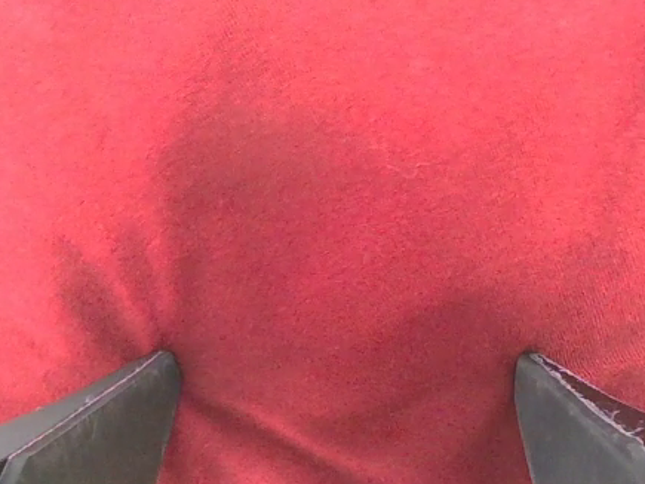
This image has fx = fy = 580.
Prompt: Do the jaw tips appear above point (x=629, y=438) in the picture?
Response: yes

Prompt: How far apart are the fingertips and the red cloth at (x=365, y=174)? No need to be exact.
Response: 5 centimeters

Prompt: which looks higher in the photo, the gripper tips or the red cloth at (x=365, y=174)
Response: the red cloth at (x=365, y=174)

